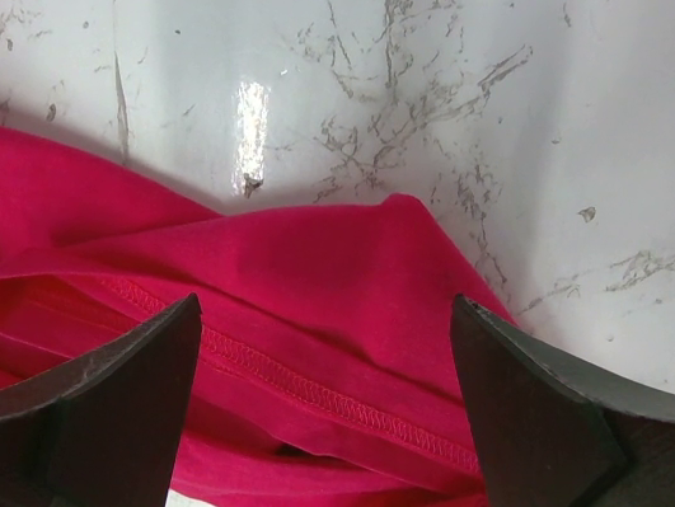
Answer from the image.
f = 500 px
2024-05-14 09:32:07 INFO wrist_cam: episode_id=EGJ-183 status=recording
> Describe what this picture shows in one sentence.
Two dark gripper fingers are over a crumpled pinkish-red cloth with a line of stitching, lying on a scuffed white surface.
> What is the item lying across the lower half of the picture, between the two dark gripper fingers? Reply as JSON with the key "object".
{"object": "piece of fabric"}
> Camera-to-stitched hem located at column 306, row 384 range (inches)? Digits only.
6.8
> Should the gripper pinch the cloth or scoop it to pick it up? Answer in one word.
Pinch
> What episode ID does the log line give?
The episode ID is EGJ-183.
